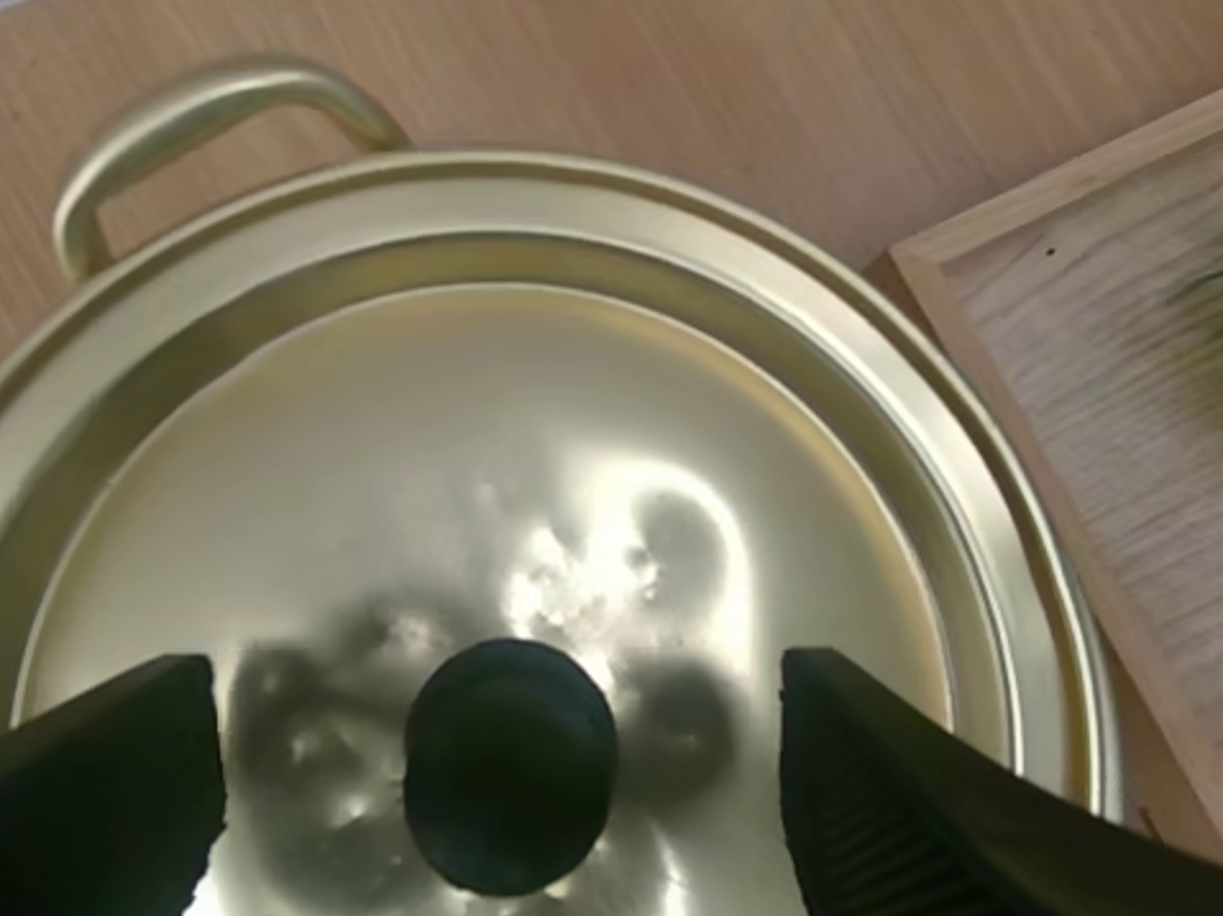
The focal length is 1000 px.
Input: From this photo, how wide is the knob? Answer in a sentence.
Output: A gripper closing on the knob needs an opening of about 3 cm.
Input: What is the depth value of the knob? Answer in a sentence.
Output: The distance between the camera and the knob comes out to 12 cm.
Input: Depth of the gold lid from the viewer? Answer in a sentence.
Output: The z-distance from the camera to the gold lid is 15 cm.
